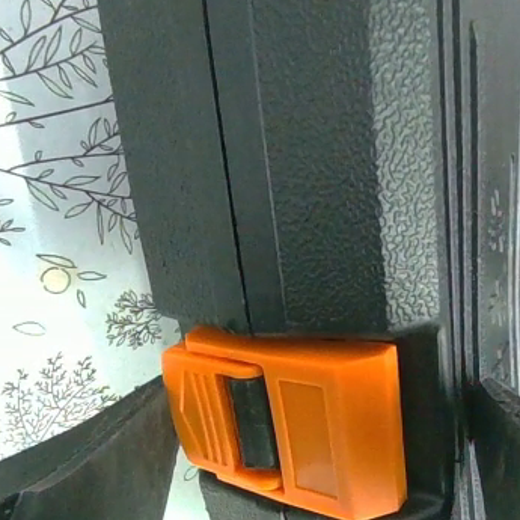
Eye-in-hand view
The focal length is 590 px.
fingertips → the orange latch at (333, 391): 4.4 cm.
